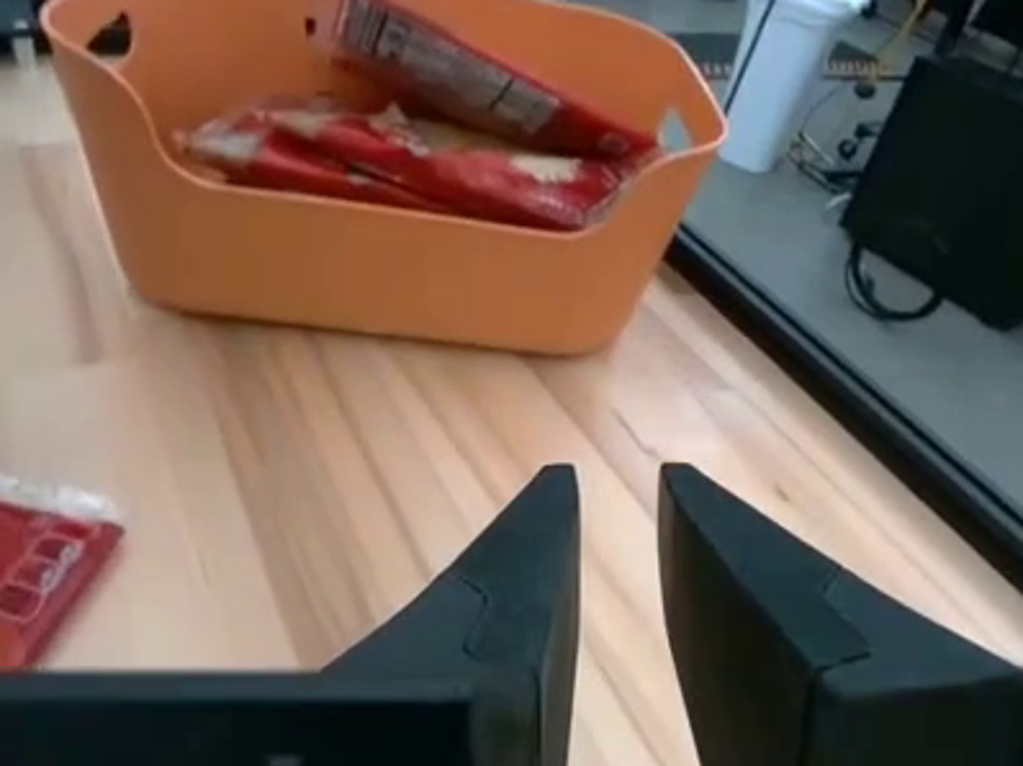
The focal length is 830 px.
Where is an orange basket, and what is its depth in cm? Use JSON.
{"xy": [291, 258], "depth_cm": 35.0}
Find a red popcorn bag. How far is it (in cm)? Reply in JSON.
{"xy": [394, 47], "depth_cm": 37.8}
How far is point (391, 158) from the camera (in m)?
0.36
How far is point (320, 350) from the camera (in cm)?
37.7
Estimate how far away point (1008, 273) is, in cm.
217.4
